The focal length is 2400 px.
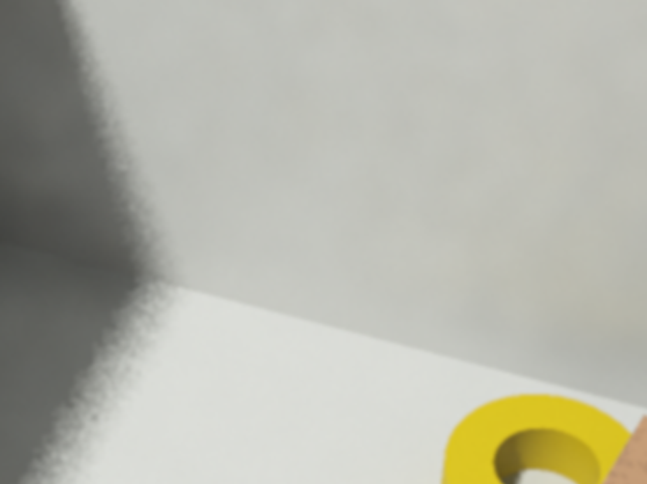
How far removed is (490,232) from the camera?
746mm

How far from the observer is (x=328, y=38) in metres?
0.72

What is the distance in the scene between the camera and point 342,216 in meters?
0.76

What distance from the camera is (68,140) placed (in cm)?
77.6

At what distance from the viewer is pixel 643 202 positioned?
72.0 centimetres

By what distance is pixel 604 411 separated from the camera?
771mm
